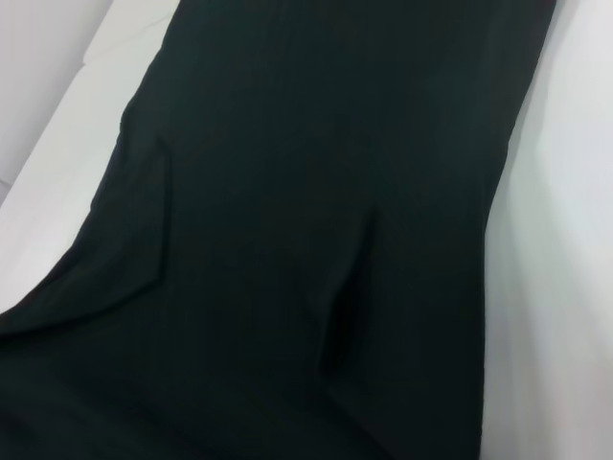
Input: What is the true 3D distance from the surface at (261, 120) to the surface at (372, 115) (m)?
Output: 0.109
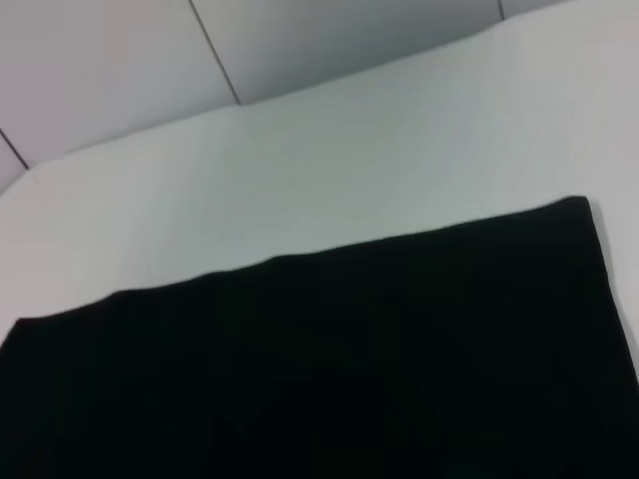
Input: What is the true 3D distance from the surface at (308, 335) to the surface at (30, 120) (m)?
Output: 0.751
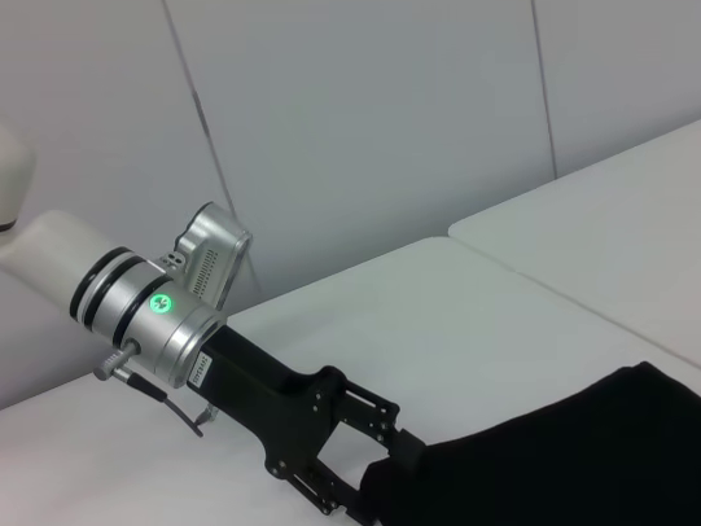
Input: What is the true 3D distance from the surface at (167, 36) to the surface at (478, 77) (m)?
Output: 0.356
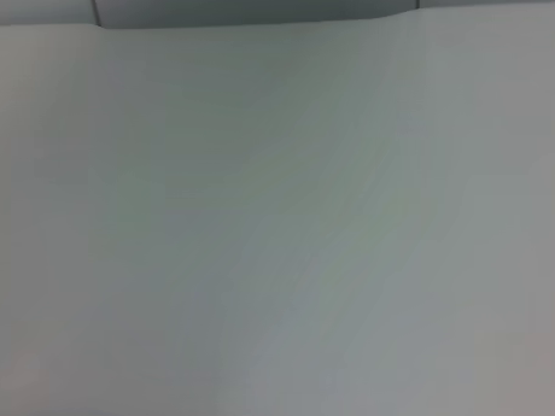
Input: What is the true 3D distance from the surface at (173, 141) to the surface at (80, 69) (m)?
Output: 0.221
